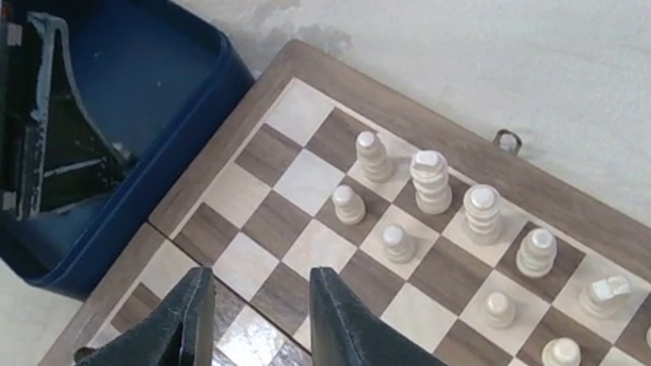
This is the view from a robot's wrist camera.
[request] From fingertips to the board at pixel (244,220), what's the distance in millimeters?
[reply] 209
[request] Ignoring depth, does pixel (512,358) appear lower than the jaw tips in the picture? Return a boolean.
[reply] true
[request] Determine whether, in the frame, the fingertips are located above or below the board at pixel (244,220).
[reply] below
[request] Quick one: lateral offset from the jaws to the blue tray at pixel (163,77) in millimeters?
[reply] left 70
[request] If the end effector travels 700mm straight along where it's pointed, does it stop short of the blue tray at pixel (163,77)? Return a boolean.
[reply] false
